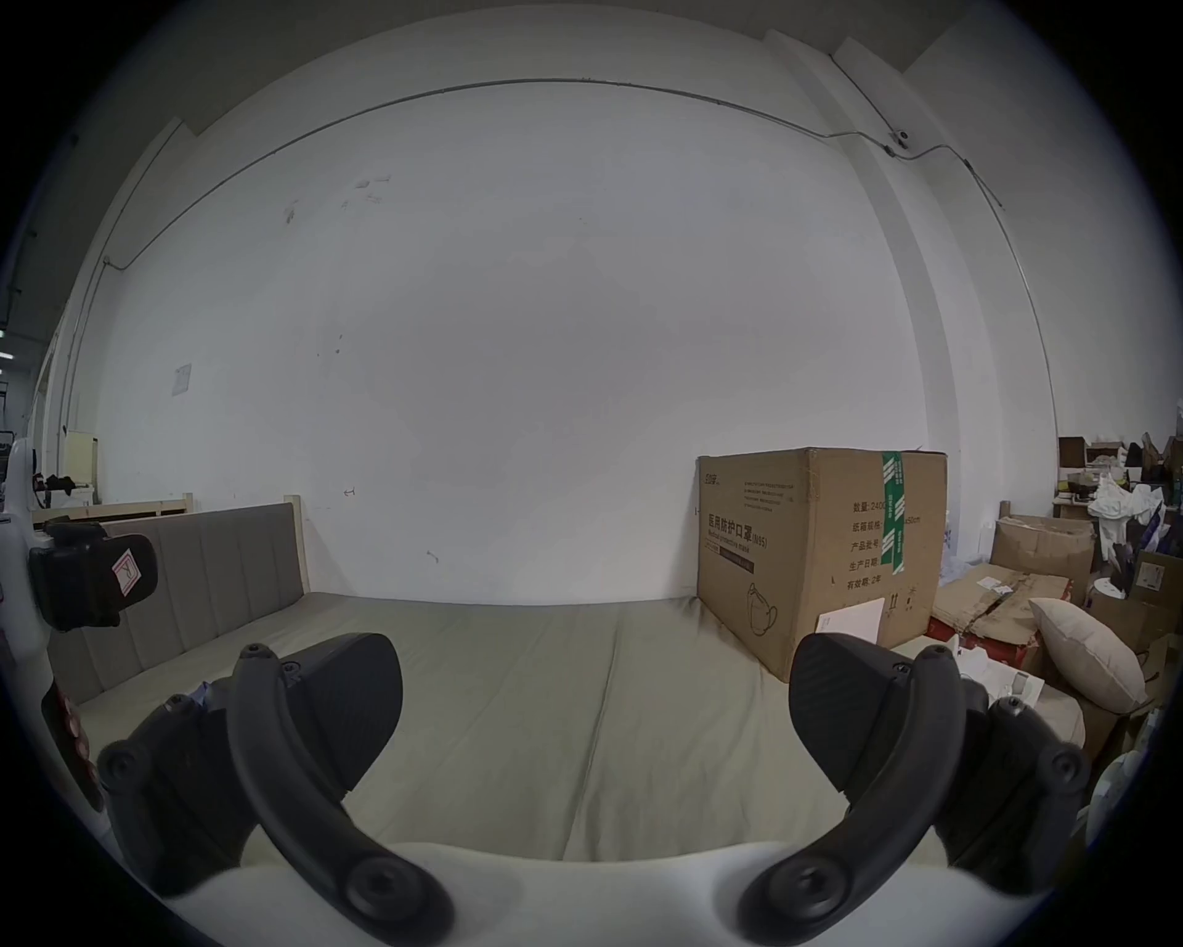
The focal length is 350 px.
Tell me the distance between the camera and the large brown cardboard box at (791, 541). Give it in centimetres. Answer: 63.3
